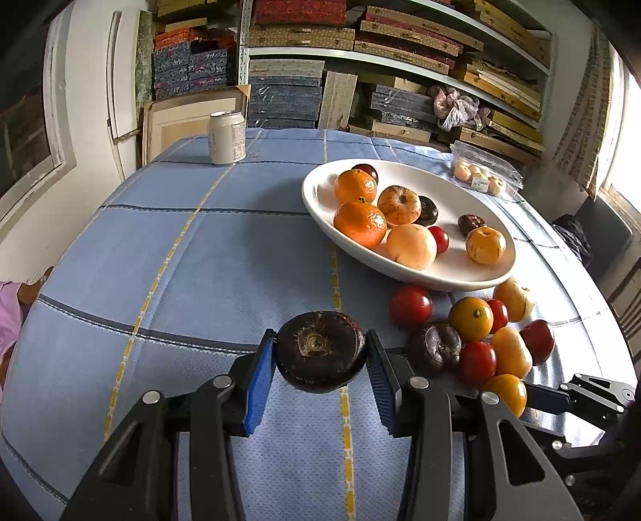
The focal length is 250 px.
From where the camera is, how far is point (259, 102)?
106.9cm

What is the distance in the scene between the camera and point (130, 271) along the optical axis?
0.183m

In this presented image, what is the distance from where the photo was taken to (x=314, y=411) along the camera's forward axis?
13.0 cm

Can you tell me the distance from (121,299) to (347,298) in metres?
0.197

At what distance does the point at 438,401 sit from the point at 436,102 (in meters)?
1.473

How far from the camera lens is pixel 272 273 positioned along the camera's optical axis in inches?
8.08

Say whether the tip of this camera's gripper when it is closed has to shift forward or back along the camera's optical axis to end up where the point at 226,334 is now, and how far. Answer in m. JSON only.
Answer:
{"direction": "forward", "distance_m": 0.030}

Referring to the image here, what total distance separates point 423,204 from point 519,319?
168mm

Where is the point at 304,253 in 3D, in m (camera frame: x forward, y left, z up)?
(0.228, 0.016, 0.018)

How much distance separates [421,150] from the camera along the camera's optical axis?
0.552 metres

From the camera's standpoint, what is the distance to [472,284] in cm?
16.3

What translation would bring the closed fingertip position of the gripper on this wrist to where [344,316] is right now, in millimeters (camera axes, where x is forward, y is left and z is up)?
(-13, -11, 14)

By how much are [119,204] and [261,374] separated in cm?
33.5

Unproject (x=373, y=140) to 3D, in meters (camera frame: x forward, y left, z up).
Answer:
(0.551, -0.131, 0.336)

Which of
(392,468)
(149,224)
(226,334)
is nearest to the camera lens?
(392,468)

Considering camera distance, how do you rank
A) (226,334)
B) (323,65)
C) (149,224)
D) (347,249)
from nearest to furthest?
1. (226,334)
2. (347,249)
3. (149,224)
4. (323,65)

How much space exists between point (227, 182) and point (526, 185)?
1890 mm

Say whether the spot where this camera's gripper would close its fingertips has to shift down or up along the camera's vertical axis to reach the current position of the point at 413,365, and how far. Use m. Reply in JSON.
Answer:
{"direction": "down", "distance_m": 0.028}

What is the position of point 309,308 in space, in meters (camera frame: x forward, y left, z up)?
(0.185, 0.009, -0.027)

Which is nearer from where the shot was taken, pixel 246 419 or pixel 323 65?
pixel 246 419

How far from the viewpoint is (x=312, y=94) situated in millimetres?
1063

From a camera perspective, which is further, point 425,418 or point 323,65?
point 323,65

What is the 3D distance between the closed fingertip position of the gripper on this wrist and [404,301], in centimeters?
7.1

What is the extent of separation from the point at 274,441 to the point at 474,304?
0.530 feet

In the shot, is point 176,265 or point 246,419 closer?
point 246,419

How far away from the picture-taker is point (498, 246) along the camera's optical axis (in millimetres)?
199

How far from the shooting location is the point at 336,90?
105.1 centimetres
